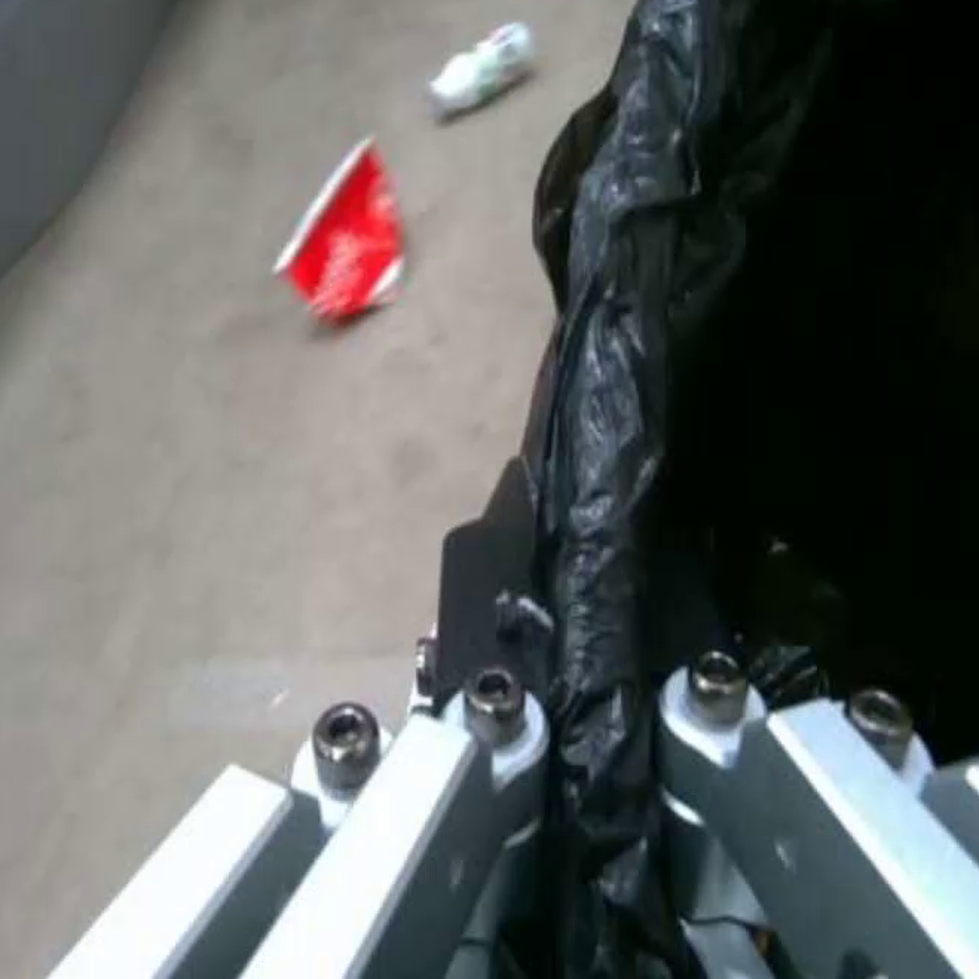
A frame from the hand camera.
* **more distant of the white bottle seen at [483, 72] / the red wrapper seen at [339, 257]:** white bottle
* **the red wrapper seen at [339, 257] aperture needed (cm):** 10.0
